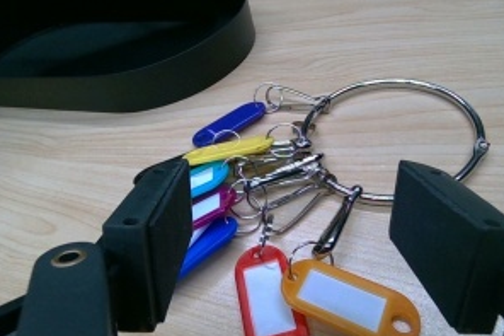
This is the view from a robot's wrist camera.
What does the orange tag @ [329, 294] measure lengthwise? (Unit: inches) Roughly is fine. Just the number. 2
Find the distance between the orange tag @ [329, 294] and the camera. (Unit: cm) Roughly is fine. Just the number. 13
